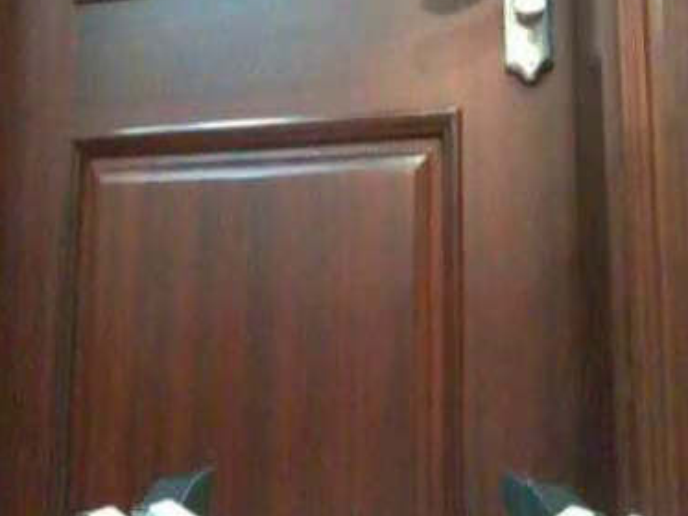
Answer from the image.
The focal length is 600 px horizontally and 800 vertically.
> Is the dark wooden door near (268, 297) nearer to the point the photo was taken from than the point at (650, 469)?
No.
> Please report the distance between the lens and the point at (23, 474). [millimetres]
~679mm.
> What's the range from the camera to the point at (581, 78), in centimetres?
~60.7cm.
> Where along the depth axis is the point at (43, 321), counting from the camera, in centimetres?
~69.5cm.
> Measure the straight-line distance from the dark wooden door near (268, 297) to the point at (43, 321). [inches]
~10.8in.
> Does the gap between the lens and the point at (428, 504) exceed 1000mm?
No.
